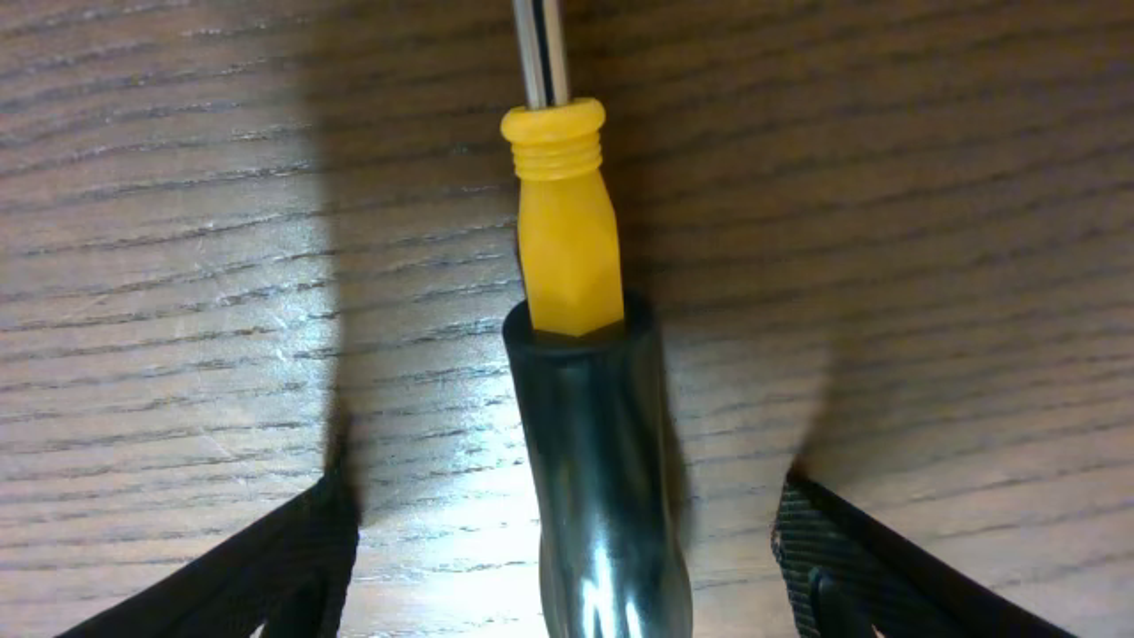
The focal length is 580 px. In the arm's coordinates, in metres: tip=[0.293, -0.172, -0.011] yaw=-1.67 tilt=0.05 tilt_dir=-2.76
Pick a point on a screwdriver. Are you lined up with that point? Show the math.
Screwdriver: at (567, 266)
Spot straight below the gripper: (560, 527)
Gap right in the image ~ 0.001 m
Gap up in the image ~ 0.051 m
Image right, in the arm's axes = (cos(yaw), sin(yaw)) = (cos(-1.67), sin(-1.67)) = (-0.099, -0.995)
Image up, in the arm's axes = (-sin(yaw), cos(yaw)) = (0.995, -0.099)
Move = gap right * image right + gap up * image up = 0.001 * (-0.099, -0.995) + 0.051 * (0.995, -0.099) = (0.051, -0.006) m
New position = tip + move = (0.293, -0.172) + (0.051, -0.006) = (0.344, -0.178) m
Length of the move = sqrt(0.051**2 + (-0.006)**2) = 0.051 m
Lined up (within 0.02 m)? 0.051 >= 0.02, so no
